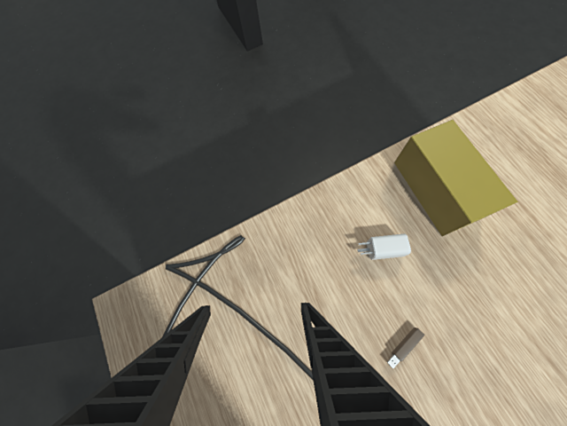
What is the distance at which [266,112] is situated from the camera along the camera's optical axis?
4.289 ft

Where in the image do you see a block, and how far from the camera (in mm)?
(451, 178), 309 mm

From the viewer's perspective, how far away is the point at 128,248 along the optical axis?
1.127 metres

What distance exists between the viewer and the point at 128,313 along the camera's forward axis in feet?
1.149

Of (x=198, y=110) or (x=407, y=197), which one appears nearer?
(x=407, y=197)

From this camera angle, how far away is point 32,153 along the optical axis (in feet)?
4.350

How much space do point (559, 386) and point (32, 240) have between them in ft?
5.508

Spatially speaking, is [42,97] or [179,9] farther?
[179,9]

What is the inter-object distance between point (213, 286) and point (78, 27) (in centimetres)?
211.2

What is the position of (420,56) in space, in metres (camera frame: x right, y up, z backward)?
(0.706, 0.807, -1.353)

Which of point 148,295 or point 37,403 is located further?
point 37,403

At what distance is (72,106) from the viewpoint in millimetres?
1410

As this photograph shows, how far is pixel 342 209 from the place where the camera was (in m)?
0.376

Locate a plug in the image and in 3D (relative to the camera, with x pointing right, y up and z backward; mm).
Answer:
(386,247), at (128, -42, -325)

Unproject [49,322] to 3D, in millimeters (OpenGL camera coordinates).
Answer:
(-939, -438, -1050)

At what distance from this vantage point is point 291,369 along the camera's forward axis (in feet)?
1.036

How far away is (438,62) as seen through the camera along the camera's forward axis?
133.1cm

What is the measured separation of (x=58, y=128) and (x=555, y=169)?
74.32 inches

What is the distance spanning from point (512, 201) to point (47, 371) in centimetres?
72.0
